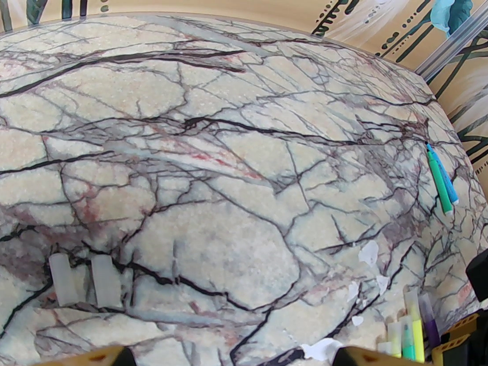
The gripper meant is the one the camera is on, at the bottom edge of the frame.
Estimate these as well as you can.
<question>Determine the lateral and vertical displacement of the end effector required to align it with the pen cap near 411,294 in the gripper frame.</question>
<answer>right 222 millimetres / down 133 millimetres</answer>
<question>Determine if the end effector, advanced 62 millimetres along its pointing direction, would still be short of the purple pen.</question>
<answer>yes</answer>
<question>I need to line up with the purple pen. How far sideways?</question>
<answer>right 251 millimetres</answer>
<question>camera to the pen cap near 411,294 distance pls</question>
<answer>about 293 millimetres</answer>
